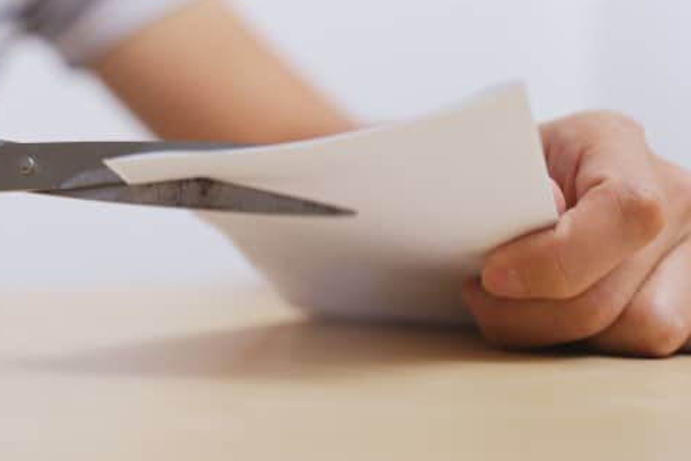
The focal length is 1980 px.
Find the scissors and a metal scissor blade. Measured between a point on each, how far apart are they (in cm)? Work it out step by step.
Scissors: pixel (2, 165), depth ≈ 65.1 cm
Metal scissor blade: pixel (205, 198), depth ≈ 64.1 cm
Gap in the image plane ≈ 6.7 cm
Depth gap = 65.1 - 64.1 = 1.0 cm
Distance = √(gap in the image plane² + depth gap²) = √(6.7² + 1.0²) = 6.8 cm
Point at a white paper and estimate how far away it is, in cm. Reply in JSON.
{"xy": [395, 205], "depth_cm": 61.6}
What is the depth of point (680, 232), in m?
0.673
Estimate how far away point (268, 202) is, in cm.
63.7
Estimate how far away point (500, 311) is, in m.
0.656
